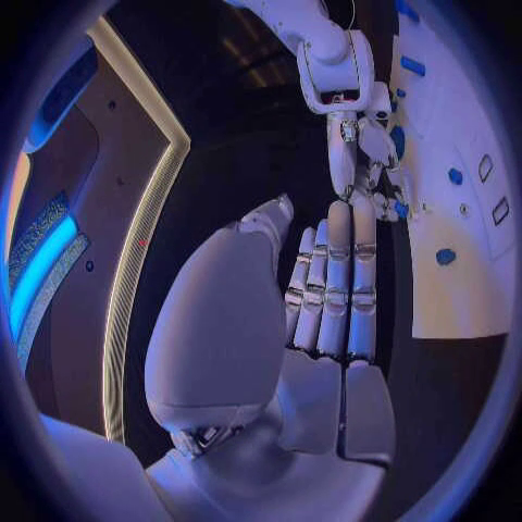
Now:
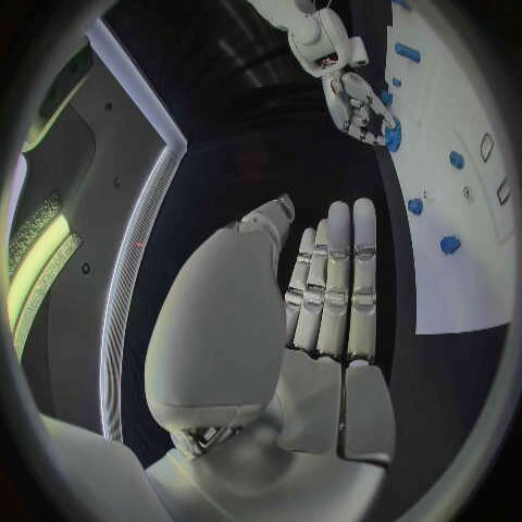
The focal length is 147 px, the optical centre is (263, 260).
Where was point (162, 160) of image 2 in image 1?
[165, 159]
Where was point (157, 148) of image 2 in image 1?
[160, 147]
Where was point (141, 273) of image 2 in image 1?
[144, 272]
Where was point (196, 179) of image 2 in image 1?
[199, 179]
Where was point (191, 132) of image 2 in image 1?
[195, 130]
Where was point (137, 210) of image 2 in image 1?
[140, 209]
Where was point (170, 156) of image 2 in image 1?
[173, 154]
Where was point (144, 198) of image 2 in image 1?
[147, 197]
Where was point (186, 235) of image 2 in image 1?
[189, 235]
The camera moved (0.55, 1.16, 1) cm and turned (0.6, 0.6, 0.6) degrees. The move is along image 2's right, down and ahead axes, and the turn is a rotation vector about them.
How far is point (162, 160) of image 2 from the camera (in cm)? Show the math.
Match in image 1: (165, 159)
Lens distortion: too large to triangulate
Depth by eye ≈ 114.2 cm
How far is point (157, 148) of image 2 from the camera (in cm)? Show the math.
Match in image 1: (160, 147)
Lens distortion: too large to triangulate
Depth by eye ≈ 109.0 cm
